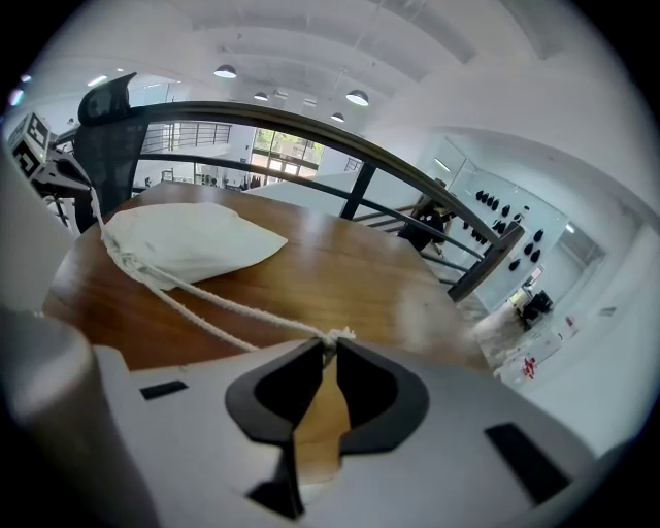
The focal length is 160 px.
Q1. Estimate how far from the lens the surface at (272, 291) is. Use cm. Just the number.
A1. 23.2

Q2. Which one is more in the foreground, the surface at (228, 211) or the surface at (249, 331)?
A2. surface at (249, 331)

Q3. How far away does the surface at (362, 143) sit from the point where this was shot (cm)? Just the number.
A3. 50.2

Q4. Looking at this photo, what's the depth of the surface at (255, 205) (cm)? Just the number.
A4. 40.6

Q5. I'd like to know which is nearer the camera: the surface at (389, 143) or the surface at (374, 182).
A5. surface at (374, 182)

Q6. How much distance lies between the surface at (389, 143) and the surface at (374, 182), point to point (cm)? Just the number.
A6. 292.7

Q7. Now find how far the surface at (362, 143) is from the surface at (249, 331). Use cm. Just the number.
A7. 66.2

